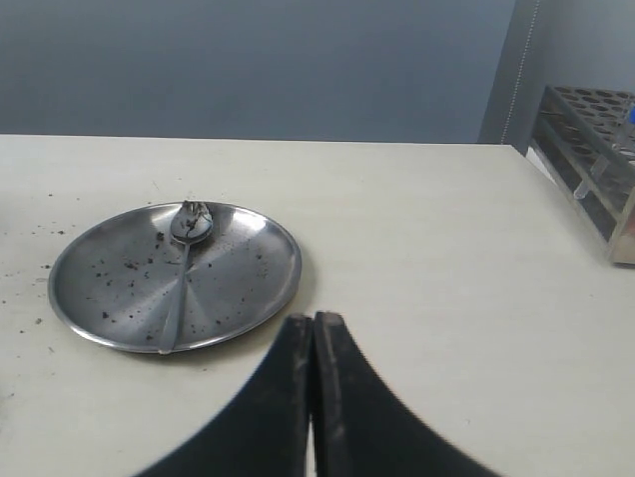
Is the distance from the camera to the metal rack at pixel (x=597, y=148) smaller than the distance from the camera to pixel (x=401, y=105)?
yes
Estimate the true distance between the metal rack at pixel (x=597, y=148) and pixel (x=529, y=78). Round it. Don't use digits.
forty-nine centimetres
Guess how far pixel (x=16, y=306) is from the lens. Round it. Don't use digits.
thirty-nine centimetres
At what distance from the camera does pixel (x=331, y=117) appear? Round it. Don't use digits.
ninety-five centimetres
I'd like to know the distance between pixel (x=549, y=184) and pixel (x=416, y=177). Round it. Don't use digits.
seventeen centimetres
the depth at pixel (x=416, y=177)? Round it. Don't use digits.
sixty-one centimetres
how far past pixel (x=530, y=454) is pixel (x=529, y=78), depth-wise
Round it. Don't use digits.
sixty-three centimetres
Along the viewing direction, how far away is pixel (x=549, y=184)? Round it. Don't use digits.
sixty-two centimetres
